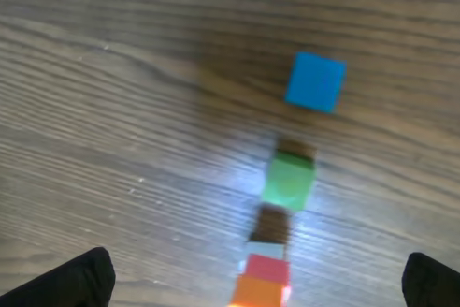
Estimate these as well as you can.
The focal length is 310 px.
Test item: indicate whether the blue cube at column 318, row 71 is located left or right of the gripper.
Right
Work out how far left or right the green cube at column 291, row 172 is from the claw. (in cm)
1.8 centimetres right
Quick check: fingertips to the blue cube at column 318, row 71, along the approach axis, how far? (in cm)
Approx. 9.1 centimetres
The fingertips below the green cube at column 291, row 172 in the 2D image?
Yes
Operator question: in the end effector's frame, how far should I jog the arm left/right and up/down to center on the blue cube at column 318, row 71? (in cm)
3.0 centimetres right; 4.5 centimetres up
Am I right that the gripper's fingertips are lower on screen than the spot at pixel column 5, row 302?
No
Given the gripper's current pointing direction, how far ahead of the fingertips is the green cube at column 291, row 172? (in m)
Approx. 0.079 metres
